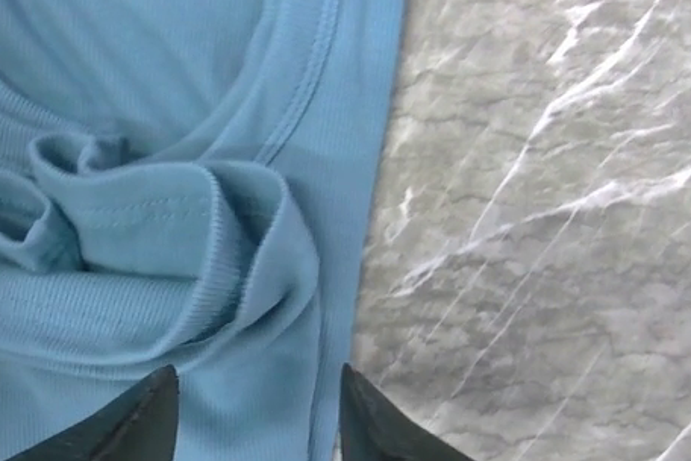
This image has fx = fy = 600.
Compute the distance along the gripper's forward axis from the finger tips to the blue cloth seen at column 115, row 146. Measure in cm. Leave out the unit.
8.6

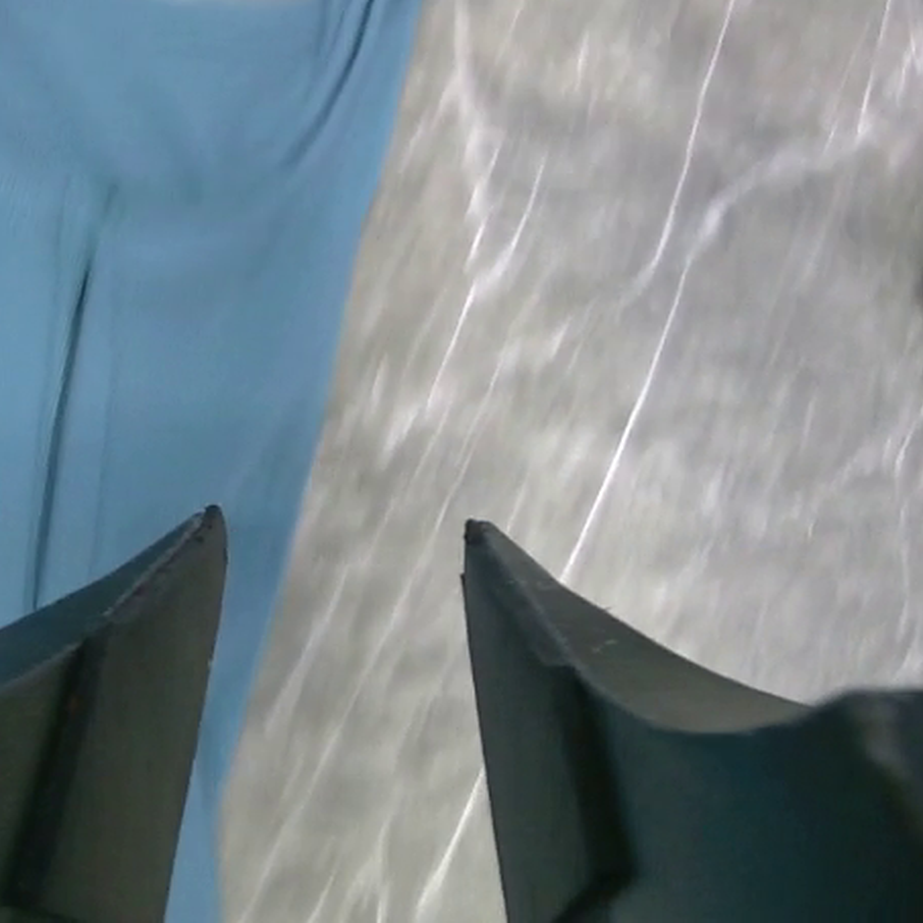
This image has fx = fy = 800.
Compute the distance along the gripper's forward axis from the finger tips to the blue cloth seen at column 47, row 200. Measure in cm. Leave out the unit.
13.3

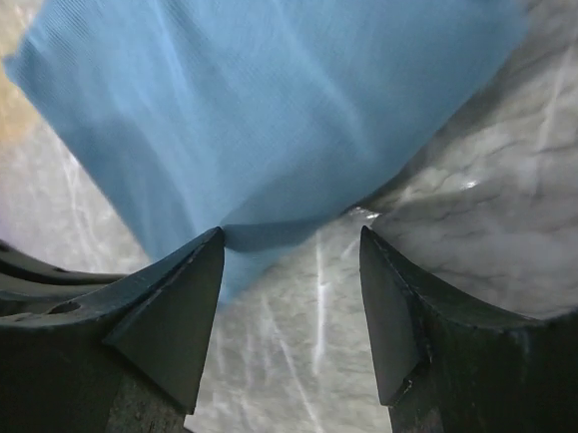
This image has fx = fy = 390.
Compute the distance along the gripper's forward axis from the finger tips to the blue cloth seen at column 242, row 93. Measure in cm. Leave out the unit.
3.6

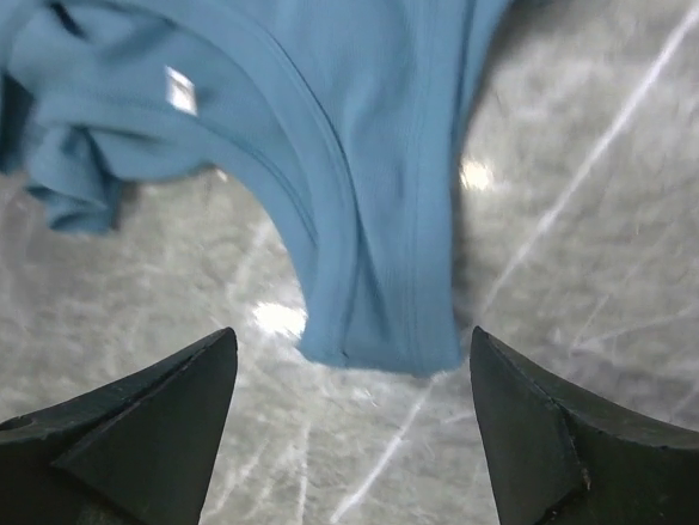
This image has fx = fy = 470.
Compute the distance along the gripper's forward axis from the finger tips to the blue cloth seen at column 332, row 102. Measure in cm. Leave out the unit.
10.8

